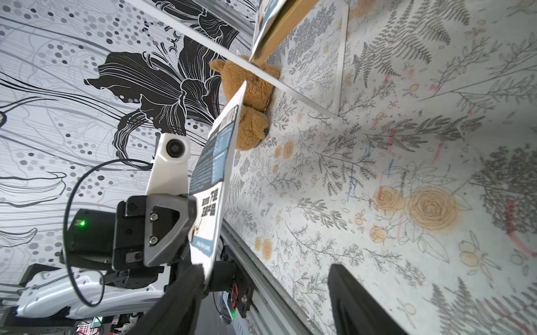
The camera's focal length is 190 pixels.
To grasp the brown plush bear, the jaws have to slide left.
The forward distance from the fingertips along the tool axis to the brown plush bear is 42 cm.
